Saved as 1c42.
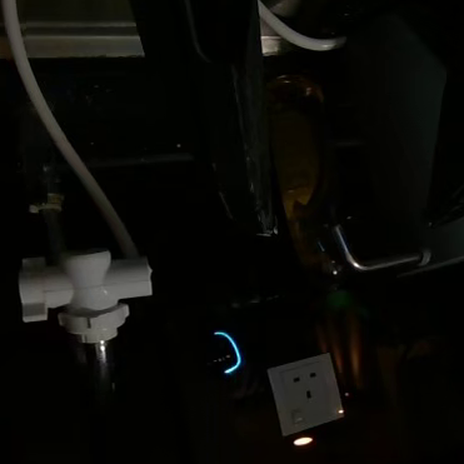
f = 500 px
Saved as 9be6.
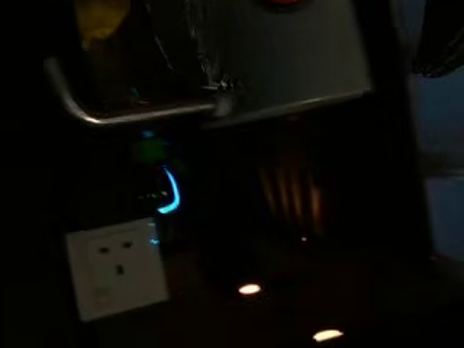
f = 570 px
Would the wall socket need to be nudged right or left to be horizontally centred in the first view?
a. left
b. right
a
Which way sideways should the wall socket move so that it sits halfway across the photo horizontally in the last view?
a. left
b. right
b
